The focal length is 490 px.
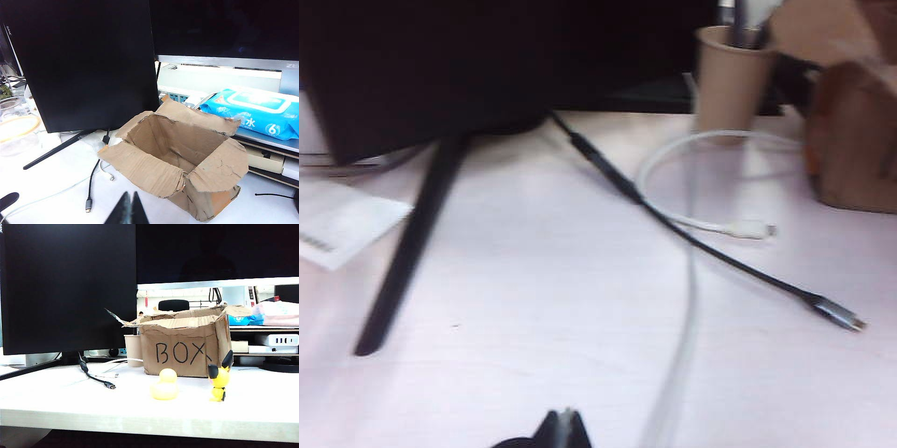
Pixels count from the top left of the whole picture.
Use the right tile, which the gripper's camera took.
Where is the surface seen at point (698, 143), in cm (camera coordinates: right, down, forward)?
(9.7, -7.8, 46.7)

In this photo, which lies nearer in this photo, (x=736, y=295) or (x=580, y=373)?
(x=580, y=373)

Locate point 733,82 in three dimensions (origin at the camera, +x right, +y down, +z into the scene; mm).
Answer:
(119, -125, 428)

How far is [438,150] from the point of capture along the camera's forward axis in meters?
0.403

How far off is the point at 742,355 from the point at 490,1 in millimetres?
265

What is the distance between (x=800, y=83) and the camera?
56.5 cm

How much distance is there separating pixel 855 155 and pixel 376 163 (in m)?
0.367

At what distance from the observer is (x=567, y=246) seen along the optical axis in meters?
0.331

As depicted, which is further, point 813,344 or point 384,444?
point 813,344

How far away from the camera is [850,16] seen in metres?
0.321

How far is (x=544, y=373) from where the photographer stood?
0.248 m

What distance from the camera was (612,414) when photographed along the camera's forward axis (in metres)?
0.231

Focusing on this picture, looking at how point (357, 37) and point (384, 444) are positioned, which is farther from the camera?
point (357, 37)

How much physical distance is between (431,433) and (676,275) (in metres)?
0.167

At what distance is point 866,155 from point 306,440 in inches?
14.90

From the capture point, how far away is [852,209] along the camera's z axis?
385 millimetres

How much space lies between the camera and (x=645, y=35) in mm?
420
